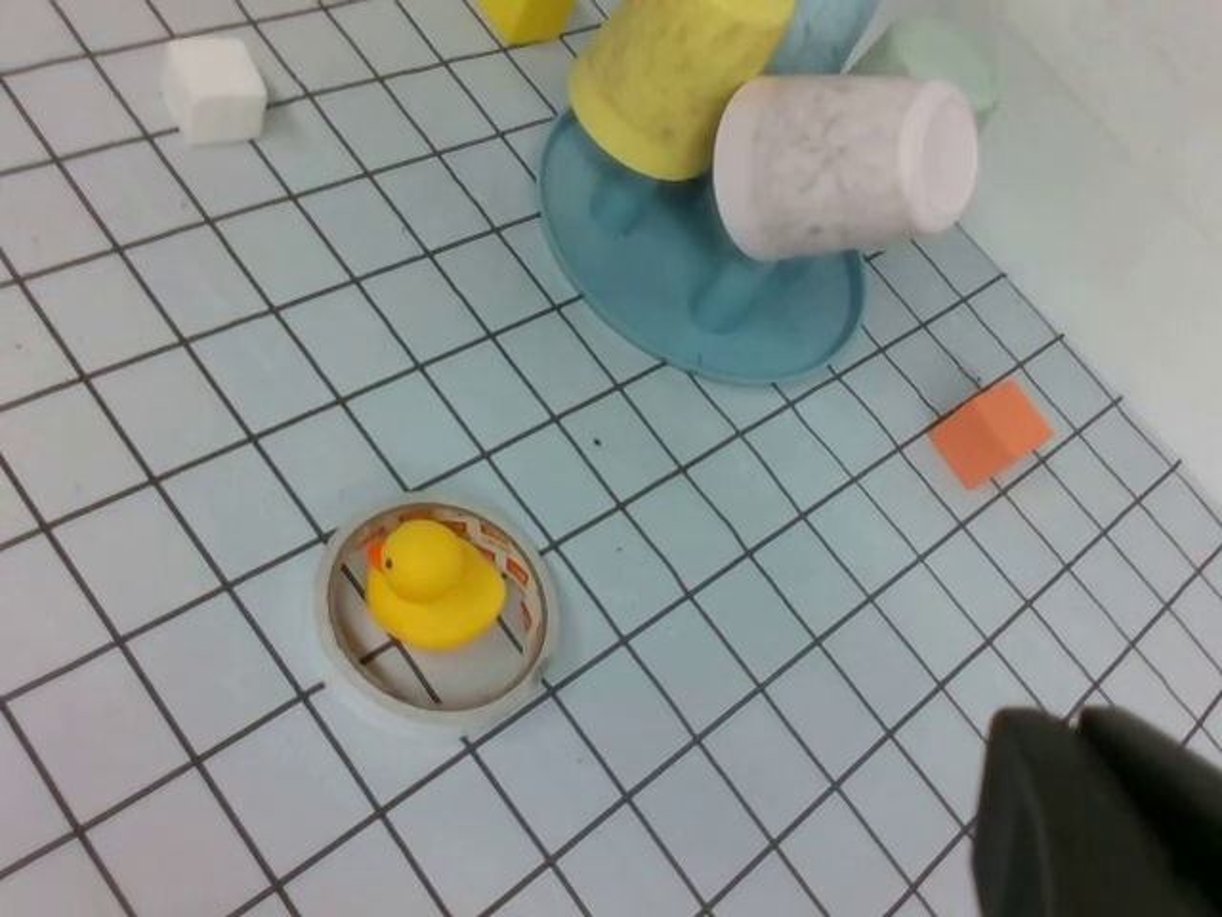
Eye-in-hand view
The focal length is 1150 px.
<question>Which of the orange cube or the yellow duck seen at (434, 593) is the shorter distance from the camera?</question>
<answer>The yellow duck</answer>
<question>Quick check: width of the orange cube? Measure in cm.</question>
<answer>5.1cm</answer>
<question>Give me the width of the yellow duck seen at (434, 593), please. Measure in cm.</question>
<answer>5.1cm</answer>
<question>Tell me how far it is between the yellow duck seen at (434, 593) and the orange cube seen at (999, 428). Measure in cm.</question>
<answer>31.3cm</answer>
